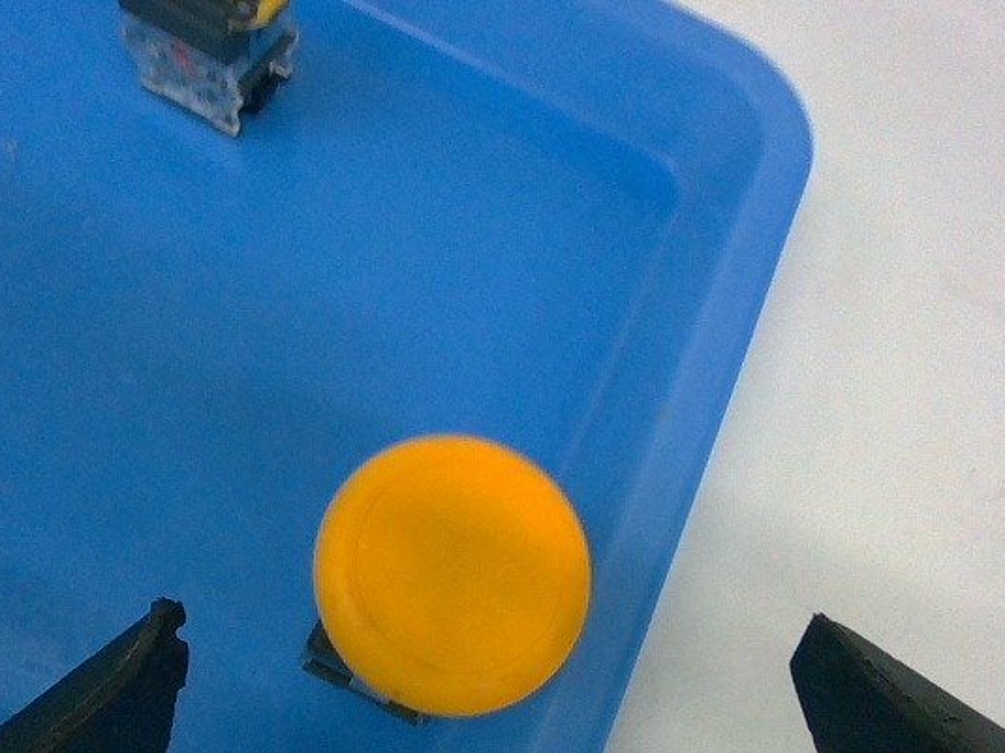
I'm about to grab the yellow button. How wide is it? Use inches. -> Around 1.5 in across.
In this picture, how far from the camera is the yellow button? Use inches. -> I'd say 4.0 in.
